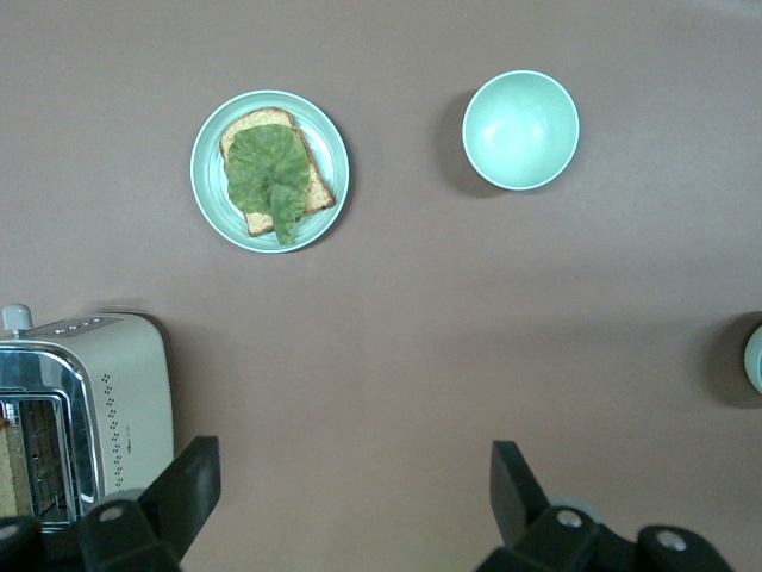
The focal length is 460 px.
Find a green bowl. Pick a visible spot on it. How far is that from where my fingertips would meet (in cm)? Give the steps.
Where the fingertips would meet: at (355, 465), depth ≈ 16.4 cm
Green bowl: at (522, 119), depth ≈ 57.3 cm
Ahead = object depth - fingertip depth = 57.3 - 16.4 = 40.9 cm
Right of the fingertips ≈ 18.1 cm
Down from the fingertips ≈ -27.6 cm
Distance = sqrt(ahead^2 + right^2 + down^2) = sqrt(40.9^2 + 18.1^2 + (-27.6)^2) = 52.6 cm
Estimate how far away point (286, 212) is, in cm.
56.7
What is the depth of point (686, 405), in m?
0.63
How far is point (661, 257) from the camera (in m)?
0.60
